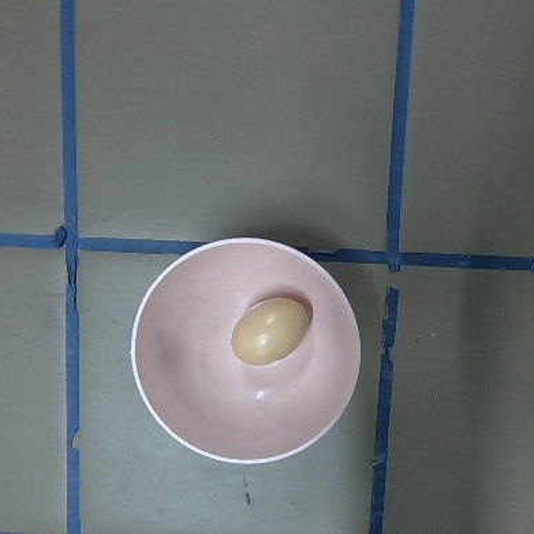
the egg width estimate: 5.9cm
